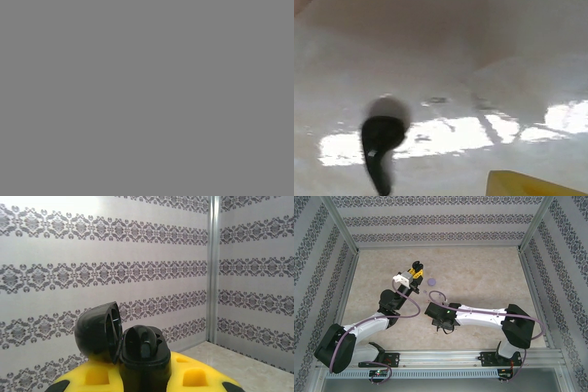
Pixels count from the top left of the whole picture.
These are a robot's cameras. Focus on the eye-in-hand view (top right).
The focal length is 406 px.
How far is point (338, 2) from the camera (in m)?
0.141
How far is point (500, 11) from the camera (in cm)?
13.0
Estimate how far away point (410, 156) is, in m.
0.148
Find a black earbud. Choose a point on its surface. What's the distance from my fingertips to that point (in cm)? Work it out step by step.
Where the fingertips would meet: at (388, 190), depth ~ 9.3 cm
Black earbud: at (379, 149), depth ~ 13.9 cm
Ahead = object depth - fingertip depth = 13.9 - 9.3 = 4.6 cm
Right of the fingertips ~ -0.3 cm
Down from the fingertips ~ 0.3 cm
Distance = sqrt(ahead**2 + right**2 + down**2) = sqrt(4.6**2 + (-0.3)**2 + 0.3**2) = 4.6 cm
